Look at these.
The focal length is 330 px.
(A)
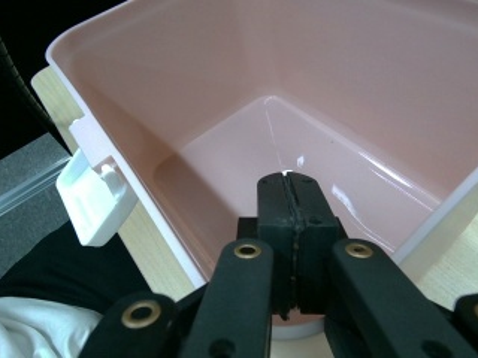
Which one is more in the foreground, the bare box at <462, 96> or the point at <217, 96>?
The bare box at <462, 96>, by the look of it.

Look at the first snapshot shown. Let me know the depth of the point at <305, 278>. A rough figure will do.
I'd estimate 8 centimeters.

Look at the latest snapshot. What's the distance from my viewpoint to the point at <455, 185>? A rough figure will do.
Roughly 19 centimeters.

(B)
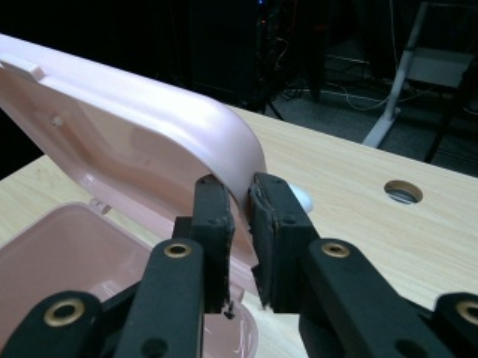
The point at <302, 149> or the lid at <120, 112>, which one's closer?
The lid at <120, 112> is nearer.

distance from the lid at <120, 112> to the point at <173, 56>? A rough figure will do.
roughly 163 centimeters

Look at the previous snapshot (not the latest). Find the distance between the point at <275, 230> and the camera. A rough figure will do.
Somewhere near 7 centimeters.

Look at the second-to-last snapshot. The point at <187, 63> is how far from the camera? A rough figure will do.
Estimated at 25 centimeters.

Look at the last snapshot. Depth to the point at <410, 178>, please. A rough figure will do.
Close to 51 centimeters.

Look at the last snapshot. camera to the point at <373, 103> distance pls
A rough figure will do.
Estimated at 194 centimeters.

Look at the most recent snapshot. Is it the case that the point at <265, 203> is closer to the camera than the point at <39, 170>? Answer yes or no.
Yes.

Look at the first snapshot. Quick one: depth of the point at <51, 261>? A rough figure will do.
Somewhere near 34 centimeters.

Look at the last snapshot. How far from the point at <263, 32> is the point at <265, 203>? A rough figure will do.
~189 centimeters

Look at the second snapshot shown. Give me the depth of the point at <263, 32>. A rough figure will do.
Approximately 179 centimeters.

